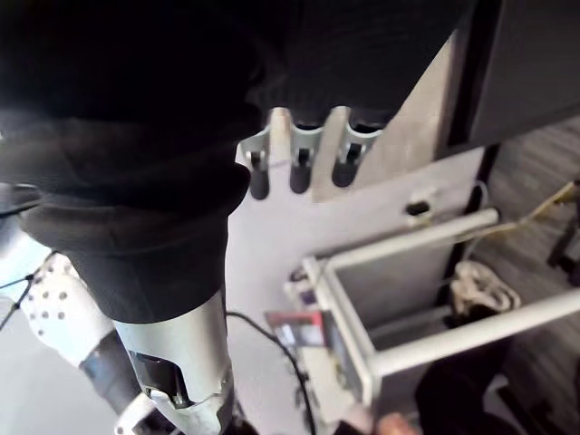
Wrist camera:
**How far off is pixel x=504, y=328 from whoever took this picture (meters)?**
0.727

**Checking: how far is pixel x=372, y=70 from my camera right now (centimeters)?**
7.2

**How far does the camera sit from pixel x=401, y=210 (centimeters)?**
97.4

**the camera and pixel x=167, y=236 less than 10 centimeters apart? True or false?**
True

